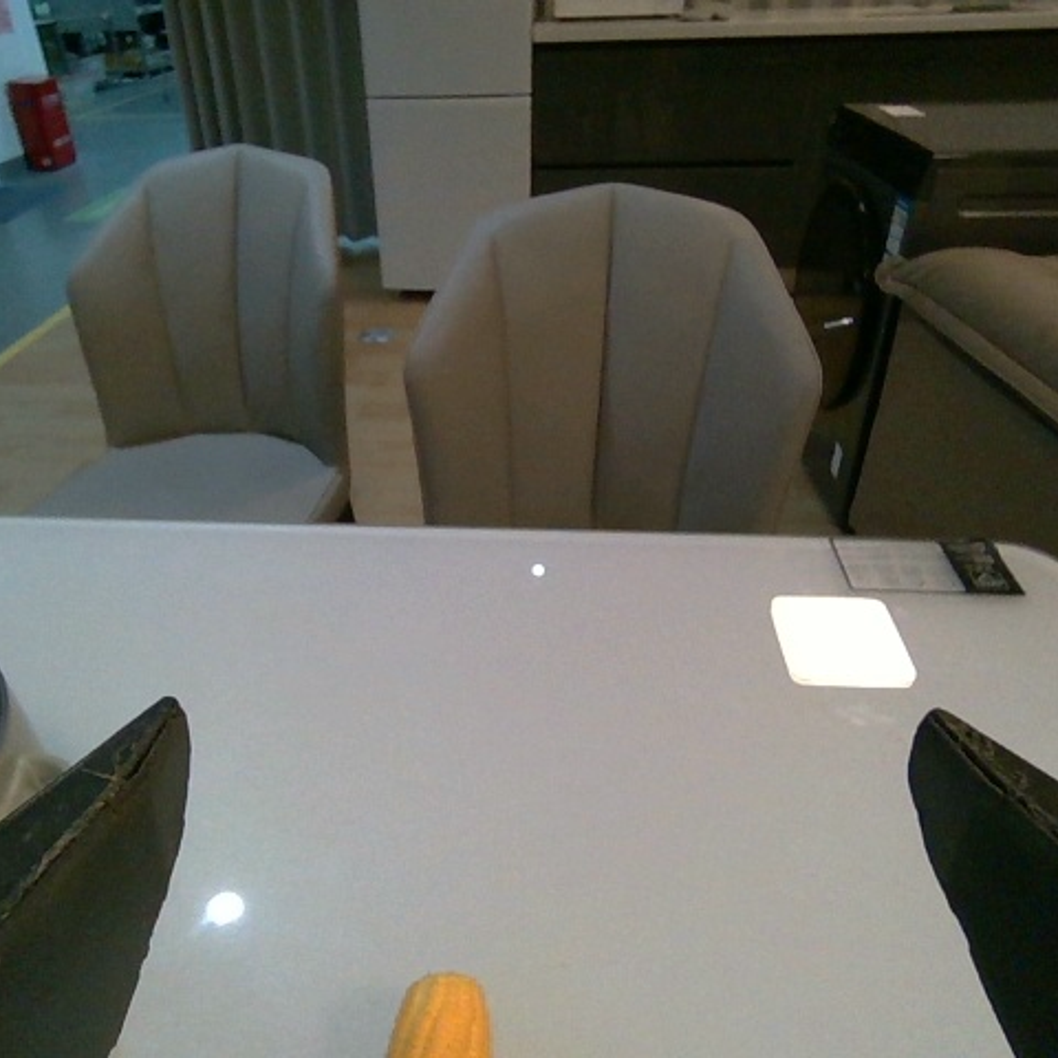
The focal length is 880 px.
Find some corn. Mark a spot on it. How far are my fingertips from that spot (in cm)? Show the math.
Where the fingertips would meet: pixel (545, 736), depth ≈ 10.0 cm
Corn: pixel (444, 1023), depth ≈ 36.9 cm
Ahead = object depth - fingertip depth = 36.9 - 10.0 = 26.9 cm
Right of the fingertips ≈ -2.2 cm
Down from the fingertips ≈ 18.2 cm
Straight-line distance = √(ahead² + right² + down²) = √(26.9² + (-2.2)² + 18.2²) = 32.6 cm
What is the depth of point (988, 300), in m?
1.440
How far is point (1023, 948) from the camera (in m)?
0.082
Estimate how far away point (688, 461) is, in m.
1.097
